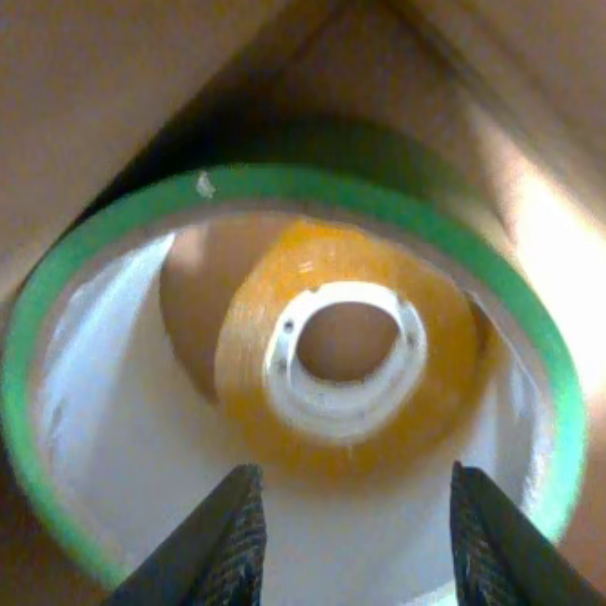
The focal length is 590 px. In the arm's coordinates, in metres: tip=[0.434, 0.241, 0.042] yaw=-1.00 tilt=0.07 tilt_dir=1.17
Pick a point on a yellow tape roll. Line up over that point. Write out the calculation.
Yellow tape roll: at (318, 254)
Spot straight below the gripper: (367, 352)
Error right in the image ≈ -0.011 m
Error up in the image ≈ 0.024 m
Image right, in the arm's axes = (cos(yaw), sin(yaw)) = (cos(-1.00), sin(-1.00)) = (0.540, -0.841)
Image up, in the arm's axes = (-sin(yaw), cos(yaw)) = (0.841, 0.540)
Move = error right × image right + error up × image up = -0.011 × (0.540, -0.841) + 0.024 × (0.841, 0.540) = (0.014, 0.022) m
Goal = tip + move = (0.434, 0.241) + (0.014, 0.022) = (0.448, 0.263) m
Distance to move = √(0.014² + 0.022²) = 0.026 m
Lined up before the move (within 0.02 m)? 0.026 ≥ 0.02, so no
